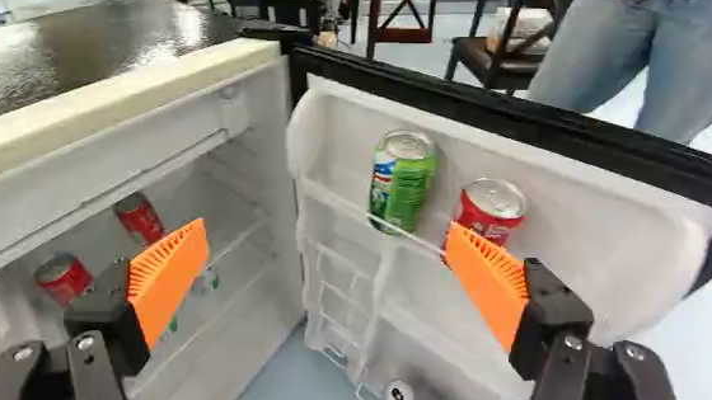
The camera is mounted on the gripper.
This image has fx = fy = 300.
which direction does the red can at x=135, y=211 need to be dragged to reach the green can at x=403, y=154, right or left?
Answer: right
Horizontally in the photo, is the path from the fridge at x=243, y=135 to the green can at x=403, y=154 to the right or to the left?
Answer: right
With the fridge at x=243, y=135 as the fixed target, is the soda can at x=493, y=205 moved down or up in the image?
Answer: up
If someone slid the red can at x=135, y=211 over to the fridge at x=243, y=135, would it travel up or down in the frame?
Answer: up
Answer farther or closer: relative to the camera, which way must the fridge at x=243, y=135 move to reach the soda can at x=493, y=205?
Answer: closer
